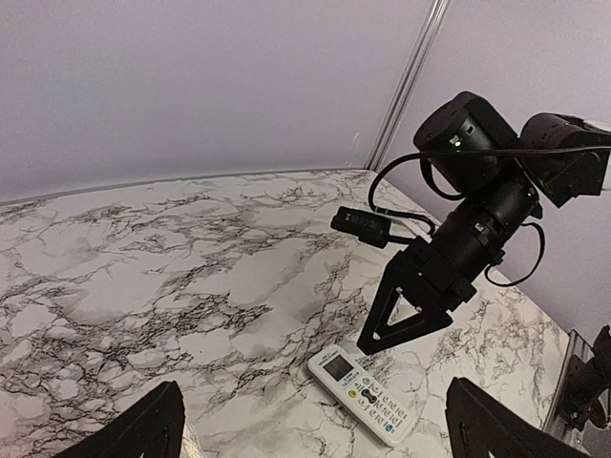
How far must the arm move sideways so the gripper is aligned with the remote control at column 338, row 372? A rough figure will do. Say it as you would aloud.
Right three centimetres

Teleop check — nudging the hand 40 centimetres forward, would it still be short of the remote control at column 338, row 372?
Nope

